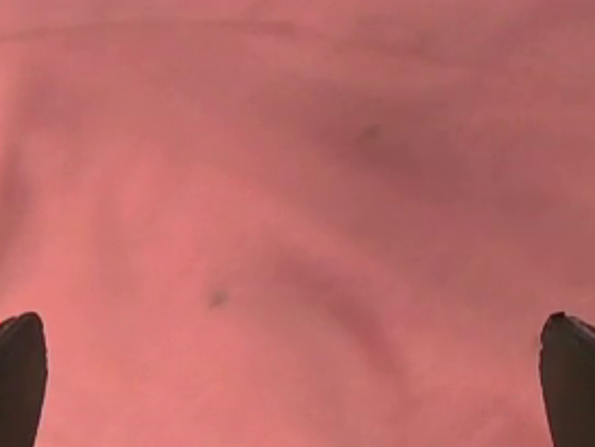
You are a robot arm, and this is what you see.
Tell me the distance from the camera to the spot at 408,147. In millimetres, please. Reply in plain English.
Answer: The distance from the camera to the spot at 408,147 is 185 mm.
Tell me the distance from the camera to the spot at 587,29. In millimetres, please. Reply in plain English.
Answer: The distance from the camera to the spot at 587,29 is 166 mm.
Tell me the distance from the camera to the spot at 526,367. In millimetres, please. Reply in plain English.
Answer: The distance from the camera to the spot at 526,367 is 208 mm.
